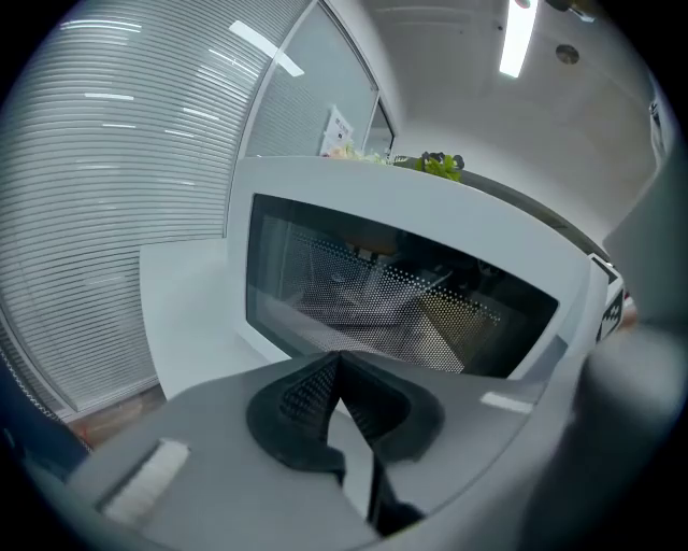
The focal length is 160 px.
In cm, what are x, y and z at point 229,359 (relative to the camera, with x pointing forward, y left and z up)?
(18.9, 16.0, -12.4)

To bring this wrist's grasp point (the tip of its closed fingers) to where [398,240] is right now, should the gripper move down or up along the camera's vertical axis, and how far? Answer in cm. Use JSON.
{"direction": "up", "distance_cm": 7.4}

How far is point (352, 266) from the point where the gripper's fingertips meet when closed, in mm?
59

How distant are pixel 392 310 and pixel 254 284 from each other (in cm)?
15.1

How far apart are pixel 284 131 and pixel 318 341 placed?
99.7 cm

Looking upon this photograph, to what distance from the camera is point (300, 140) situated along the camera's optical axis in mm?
772

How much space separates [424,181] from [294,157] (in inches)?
3.92

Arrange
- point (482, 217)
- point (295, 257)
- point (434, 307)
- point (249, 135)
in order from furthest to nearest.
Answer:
point (249, 135), point (295, 257), point (434, 307), point (482, 217)

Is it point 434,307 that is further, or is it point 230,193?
point 230,193

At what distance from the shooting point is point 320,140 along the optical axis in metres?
0.892

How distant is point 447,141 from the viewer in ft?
5.630

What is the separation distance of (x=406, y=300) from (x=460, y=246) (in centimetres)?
4.9

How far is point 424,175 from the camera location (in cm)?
7.8

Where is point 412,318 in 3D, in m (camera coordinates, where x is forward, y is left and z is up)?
(0.108, -0.051, -0.032)

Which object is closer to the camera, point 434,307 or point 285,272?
point 434,307

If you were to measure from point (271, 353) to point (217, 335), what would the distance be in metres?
0.111

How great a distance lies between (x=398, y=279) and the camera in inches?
4.16

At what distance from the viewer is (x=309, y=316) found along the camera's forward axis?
0.490 ft

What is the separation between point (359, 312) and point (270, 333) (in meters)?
0.124

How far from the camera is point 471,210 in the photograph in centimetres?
7.2

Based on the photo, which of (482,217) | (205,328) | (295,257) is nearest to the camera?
(482,217)

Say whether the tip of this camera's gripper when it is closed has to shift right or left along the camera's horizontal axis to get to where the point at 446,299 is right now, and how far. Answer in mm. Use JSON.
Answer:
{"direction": "right", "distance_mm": 61}

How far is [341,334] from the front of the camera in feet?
0.453

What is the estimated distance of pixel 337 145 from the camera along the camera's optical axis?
103.6 centimetres

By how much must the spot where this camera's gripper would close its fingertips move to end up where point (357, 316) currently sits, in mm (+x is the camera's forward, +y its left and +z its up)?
(17, -5, 18)

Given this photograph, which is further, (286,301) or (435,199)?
(286,301)

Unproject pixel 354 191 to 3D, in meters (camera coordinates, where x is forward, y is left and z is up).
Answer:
(0.099, -0.009, 0.054)
